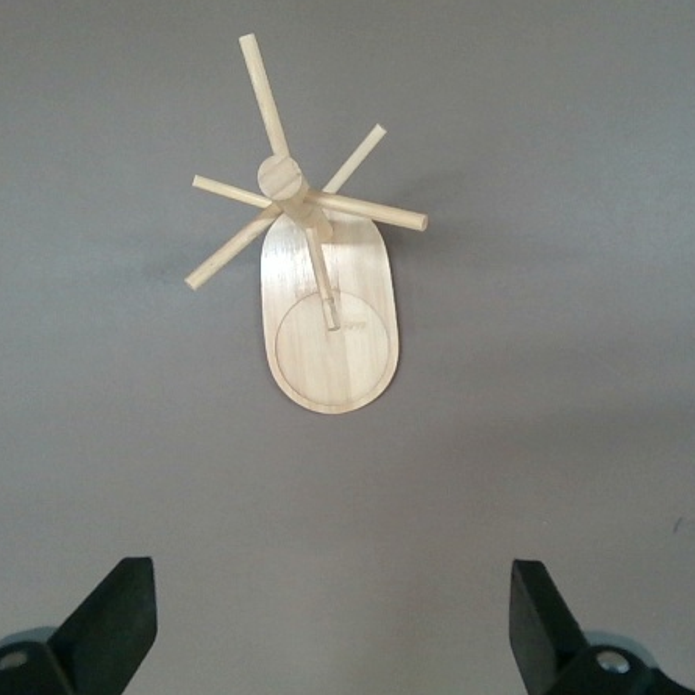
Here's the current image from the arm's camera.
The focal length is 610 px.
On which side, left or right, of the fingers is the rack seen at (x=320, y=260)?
left
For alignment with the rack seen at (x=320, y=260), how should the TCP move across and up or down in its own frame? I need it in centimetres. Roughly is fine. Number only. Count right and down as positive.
-3, -12
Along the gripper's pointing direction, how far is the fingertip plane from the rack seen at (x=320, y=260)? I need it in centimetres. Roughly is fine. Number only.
31
